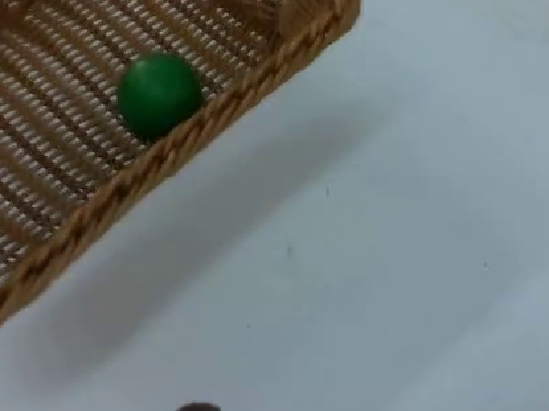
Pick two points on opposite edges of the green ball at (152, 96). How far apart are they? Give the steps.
Real span ≈ 4.6 cm
Edges: (123, 118), (190, 68)
Apparent span = √((190 - 123)² + (118 - 68)²) = 84 px
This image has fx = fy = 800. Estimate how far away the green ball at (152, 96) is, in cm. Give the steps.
Distance from the camera = focal length × real span / apparent span = 800 × 4.6 / 84 = 43.8 cm
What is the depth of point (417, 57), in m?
0.671
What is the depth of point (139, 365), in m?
0.510
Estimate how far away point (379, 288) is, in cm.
54.2
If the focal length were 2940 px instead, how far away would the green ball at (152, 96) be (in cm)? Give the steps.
Distance from the camera = focal length × real span / apparent span = 2940 × 4.6 / 84 = 161.0 cm
